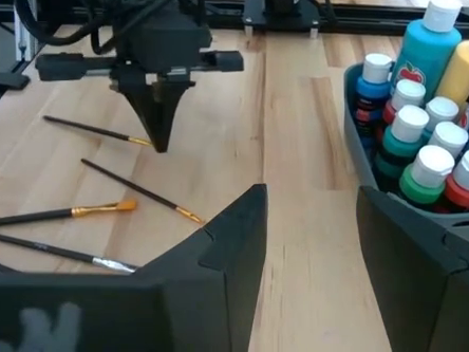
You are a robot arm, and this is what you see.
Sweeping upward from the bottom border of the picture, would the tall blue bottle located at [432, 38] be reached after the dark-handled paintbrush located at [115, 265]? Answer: yes
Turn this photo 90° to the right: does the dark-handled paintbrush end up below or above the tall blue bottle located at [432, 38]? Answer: above
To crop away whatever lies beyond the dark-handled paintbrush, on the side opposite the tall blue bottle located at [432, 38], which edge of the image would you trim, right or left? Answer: left
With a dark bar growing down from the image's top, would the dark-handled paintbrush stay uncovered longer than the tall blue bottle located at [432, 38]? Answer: yes
